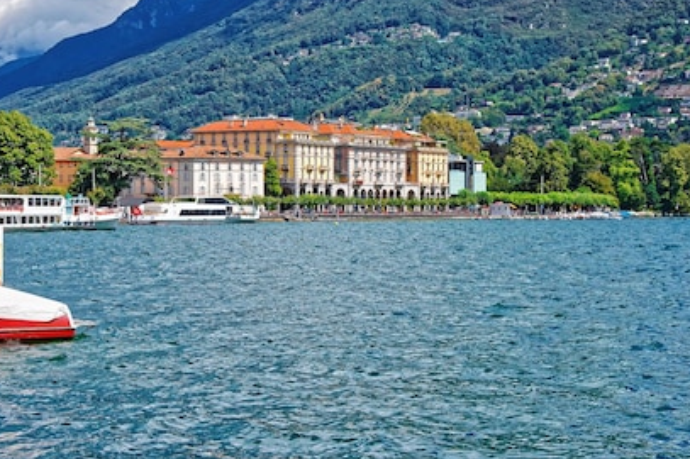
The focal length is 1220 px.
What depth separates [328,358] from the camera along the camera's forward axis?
2721 cm

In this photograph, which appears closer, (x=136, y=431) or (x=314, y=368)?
(x=136, y=431)

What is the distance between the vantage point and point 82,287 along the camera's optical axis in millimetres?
46142

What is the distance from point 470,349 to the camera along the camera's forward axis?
95.1ft

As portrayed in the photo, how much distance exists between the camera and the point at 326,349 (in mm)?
28628

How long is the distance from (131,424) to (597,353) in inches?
502

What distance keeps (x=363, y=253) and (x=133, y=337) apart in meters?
43.9

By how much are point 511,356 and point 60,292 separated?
2105 cm

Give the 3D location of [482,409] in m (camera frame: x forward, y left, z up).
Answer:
(21.40, -2.38, -3.11)

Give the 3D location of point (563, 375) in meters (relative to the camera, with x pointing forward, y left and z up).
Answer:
(25.22, -4.46, -2.97)

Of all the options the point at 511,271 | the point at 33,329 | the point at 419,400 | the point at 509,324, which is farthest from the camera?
the point at 511,271

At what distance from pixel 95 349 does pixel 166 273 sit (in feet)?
87.6

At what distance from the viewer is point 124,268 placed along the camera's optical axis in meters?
58.0

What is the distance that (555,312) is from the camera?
37951mm

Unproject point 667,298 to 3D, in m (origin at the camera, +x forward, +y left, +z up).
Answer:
(42.97, -11.20, -2.41)

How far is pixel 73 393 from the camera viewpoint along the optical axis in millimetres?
22504

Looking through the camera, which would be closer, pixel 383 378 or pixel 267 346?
pixel 383 378

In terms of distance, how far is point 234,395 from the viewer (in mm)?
22483

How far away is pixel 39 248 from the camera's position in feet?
256

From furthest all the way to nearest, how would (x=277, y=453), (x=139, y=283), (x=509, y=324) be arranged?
(x=139, y=283)
(x=509, y=324)
(x=277, y=453)

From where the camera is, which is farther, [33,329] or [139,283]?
[139,283]

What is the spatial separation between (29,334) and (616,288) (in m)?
26.1

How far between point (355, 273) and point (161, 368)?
29.7 meters
